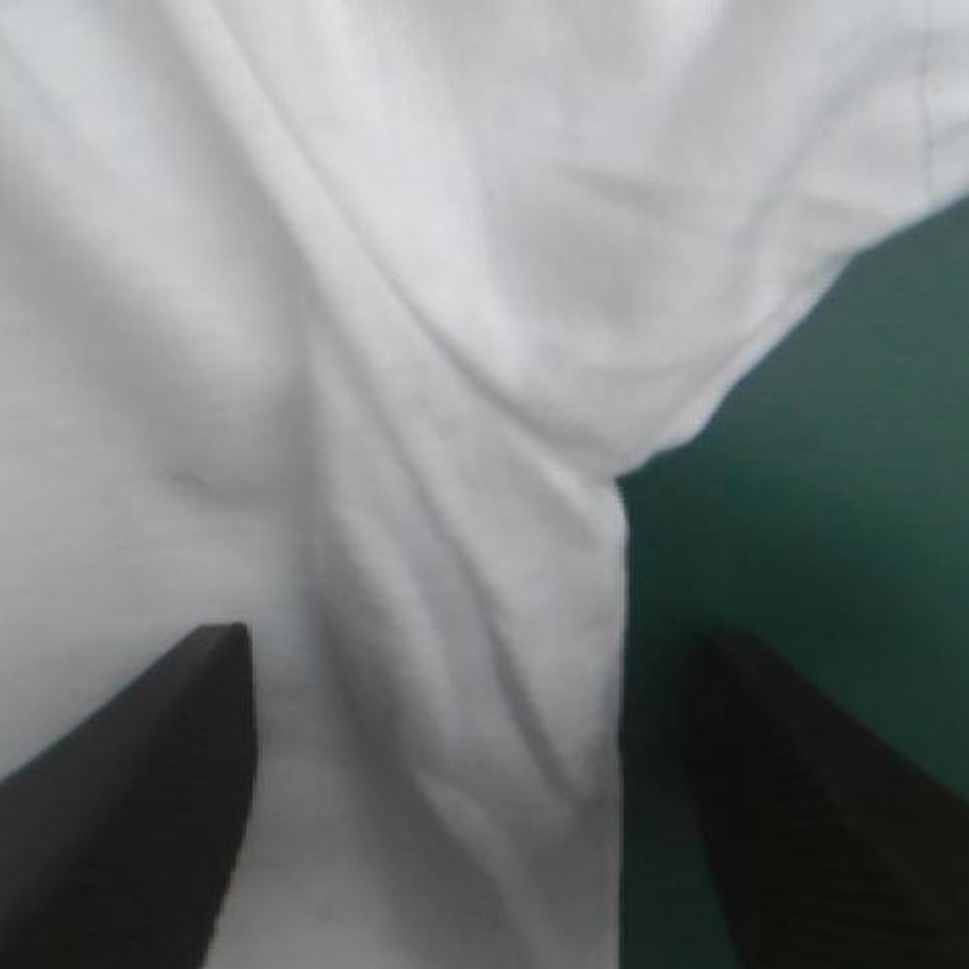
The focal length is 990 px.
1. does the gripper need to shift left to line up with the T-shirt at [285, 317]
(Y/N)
Y
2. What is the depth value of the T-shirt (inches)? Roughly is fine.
4 inches
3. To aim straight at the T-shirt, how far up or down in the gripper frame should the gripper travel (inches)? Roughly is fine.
up: 2 inches
